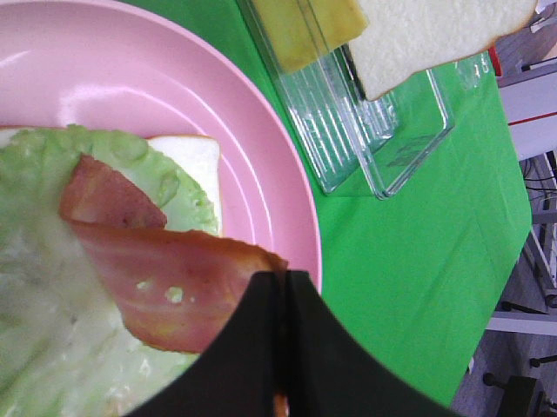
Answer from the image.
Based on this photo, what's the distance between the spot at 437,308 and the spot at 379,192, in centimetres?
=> Approximately 18.4 centimetres.
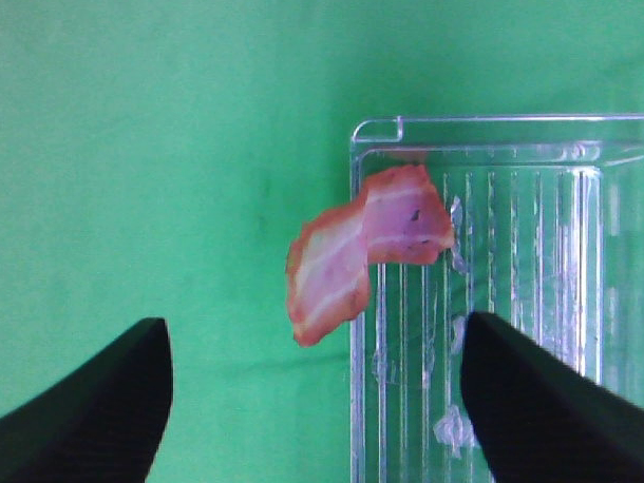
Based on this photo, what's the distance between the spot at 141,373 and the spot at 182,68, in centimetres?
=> Approximately 19.8 centimetres.
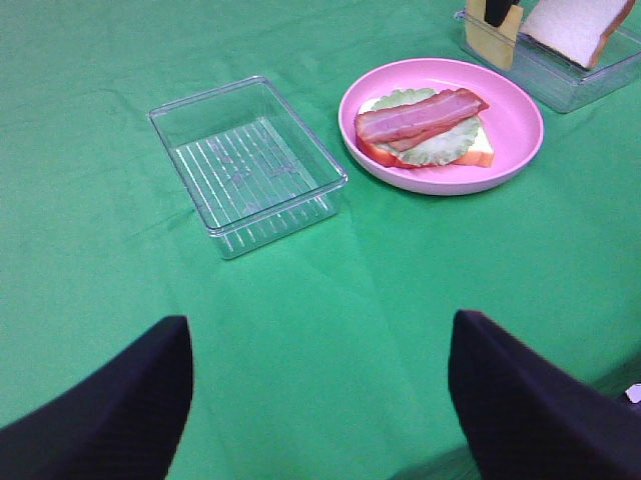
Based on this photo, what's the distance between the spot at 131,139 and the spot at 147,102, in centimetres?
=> Approximately 6.9 centimetres.
